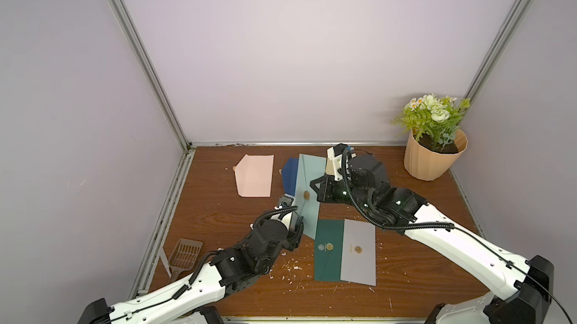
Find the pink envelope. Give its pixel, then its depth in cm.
(254, 173), 112.9 cm
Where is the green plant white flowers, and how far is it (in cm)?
(434, 118), 89.9 cm
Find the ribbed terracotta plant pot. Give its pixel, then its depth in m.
(423, 163), 1.009 m
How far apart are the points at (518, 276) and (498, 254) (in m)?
0.039
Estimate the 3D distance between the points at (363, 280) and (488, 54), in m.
0.877
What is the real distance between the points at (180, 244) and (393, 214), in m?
0.737
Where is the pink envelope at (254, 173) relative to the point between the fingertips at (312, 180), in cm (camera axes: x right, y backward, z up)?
-22.3, -39.9, 1.0
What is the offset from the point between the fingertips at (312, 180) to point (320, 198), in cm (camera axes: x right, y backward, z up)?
1.5, 9.3, -3.8
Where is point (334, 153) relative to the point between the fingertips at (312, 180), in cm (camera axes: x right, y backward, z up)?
5.1, 6.0, 6.9
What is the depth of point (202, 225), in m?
0.989
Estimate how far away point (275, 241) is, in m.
0.542
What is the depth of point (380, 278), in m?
0.859
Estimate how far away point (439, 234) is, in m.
0.474
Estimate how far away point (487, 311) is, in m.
0.478
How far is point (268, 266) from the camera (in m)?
0.586
